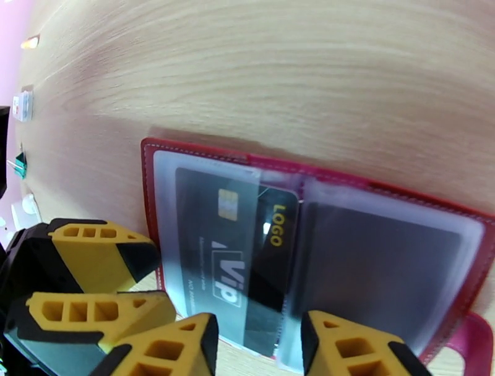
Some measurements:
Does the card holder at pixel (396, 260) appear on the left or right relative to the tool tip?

Right for the card holder at pixel (396, 260).

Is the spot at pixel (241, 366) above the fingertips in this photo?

No.

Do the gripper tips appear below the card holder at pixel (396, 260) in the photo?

Yes.

